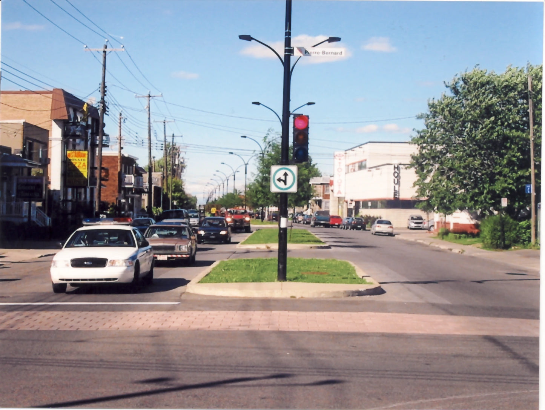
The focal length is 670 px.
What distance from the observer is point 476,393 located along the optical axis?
6.80 meters

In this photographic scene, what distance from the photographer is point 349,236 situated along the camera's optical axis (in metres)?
51.8

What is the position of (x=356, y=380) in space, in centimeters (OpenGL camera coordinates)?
(91, -189, -727)

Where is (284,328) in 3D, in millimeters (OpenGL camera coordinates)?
(180, -1904, -10367)

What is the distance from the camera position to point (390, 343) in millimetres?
9352

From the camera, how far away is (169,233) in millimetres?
22906

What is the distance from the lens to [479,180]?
40.1m

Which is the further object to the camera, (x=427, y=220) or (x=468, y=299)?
(x=427, y=220)

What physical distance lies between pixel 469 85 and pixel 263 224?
116 feet

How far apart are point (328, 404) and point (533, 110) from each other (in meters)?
35.6

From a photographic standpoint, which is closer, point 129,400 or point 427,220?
point 129,400

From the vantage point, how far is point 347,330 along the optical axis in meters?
10.3

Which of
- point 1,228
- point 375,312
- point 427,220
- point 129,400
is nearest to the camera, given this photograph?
point 129,400

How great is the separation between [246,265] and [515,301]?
8.41 metres

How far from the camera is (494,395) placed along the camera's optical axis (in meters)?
6.74

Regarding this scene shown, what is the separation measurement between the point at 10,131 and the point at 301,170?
2040 cm

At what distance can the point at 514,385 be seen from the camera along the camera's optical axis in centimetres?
717

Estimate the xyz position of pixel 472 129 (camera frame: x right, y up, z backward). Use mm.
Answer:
(11876, 4473, -39938)

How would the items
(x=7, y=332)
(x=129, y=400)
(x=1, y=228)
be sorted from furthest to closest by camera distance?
1. (x=1, y=228)
2. (x=7, y=332)
3. (x=129, y=400)

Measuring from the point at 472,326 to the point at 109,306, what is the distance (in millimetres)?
6590

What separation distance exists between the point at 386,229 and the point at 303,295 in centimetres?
4573

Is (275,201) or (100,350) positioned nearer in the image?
(100,350)

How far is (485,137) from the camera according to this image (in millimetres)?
38500
